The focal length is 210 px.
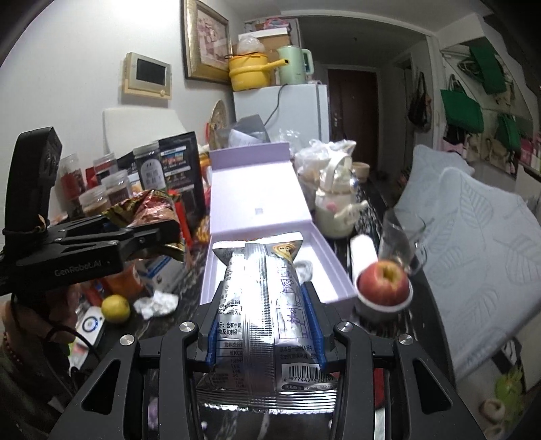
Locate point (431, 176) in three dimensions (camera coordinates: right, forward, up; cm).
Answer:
(69.1, 64.7, 22.9)

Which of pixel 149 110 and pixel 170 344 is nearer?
pixel 170 344

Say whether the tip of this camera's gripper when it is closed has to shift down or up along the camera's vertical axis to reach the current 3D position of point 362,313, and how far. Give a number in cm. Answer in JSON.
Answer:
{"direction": "down", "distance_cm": 8.7}

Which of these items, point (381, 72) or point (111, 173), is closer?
point (111, 173)

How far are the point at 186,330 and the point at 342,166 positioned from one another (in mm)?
435

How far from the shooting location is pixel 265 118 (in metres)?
1.00

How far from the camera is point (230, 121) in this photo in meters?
1.14

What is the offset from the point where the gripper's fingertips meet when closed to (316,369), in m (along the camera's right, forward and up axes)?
(0.019, -0.060, -0.019)

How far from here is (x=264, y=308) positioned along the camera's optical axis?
8.4 cm

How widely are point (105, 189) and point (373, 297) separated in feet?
1.53

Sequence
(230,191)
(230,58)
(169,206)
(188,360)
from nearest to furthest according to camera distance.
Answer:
(188,360) → (169,206) → (230,191) → (230,58)

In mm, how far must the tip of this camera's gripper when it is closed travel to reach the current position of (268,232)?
317

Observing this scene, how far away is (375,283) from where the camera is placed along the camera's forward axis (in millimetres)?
248

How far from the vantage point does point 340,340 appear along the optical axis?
0.07 m

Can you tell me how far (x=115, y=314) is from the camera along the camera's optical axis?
273 mm

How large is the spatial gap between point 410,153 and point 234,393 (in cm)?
317.5

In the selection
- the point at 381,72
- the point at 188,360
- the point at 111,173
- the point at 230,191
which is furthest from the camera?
the point at 381,72

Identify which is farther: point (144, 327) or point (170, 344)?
point (144, 327)

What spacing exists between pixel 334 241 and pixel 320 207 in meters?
0.09

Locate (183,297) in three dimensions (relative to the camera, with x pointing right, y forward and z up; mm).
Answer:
(-157, 358, -126)

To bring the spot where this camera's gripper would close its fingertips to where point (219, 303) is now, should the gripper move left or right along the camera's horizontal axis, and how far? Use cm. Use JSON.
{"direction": "left", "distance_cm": 2.2}

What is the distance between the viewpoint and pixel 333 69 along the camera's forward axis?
273.9 centimetres

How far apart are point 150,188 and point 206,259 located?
0.655 feet

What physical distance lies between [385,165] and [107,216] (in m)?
3.91

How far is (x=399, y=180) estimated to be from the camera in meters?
2.16

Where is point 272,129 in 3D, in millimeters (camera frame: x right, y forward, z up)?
(34, 1031, 544)

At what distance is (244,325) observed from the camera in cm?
7.8
